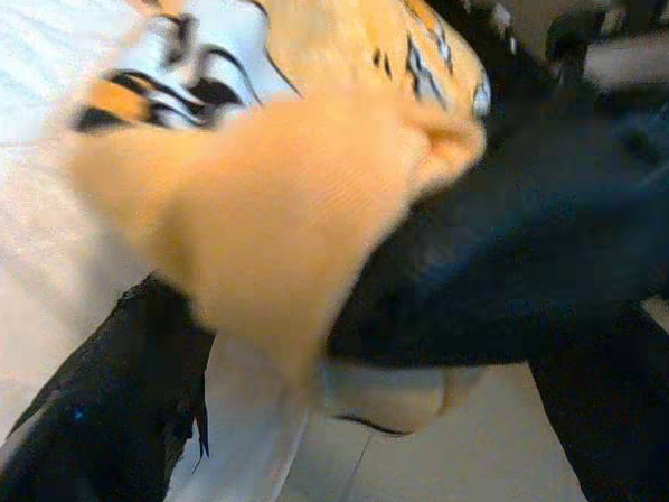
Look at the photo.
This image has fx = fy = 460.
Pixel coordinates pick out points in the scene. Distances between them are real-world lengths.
Question: The spot at [661, 359] to the spot at [63, 27], how far? Round it.
Answer: ~32 centimetres.

Question: How far is the spot at [630, 435] from where the picture was taken? Round it.
Answer: ~7 centimetres.

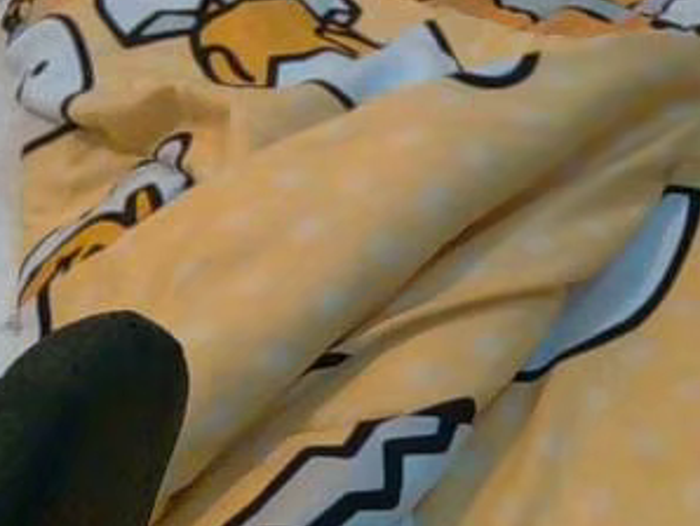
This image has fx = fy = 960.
Question: The spot at [595, 252] to the spot at [499, 489], how far? Round it.
Answer: ~11 centimetres.

Question: How far is the spot at [445, 156] from where the picture was taken? Round it.
Answer: ~33 centimetres.

